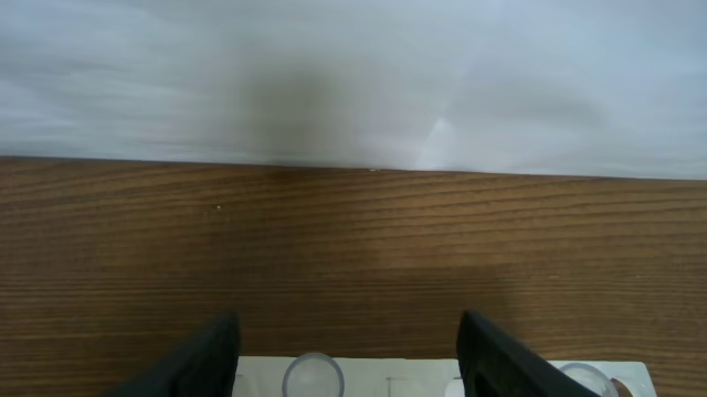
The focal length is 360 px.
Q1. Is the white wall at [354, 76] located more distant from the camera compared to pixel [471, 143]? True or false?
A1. False

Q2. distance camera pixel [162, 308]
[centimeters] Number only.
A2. 22.4

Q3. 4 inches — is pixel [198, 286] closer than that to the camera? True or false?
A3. False

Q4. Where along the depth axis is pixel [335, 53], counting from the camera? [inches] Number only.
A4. 7.6

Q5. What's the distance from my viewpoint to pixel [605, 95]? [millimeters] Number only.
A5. 223

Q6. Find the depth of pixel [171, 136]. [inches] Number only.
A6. 9.8

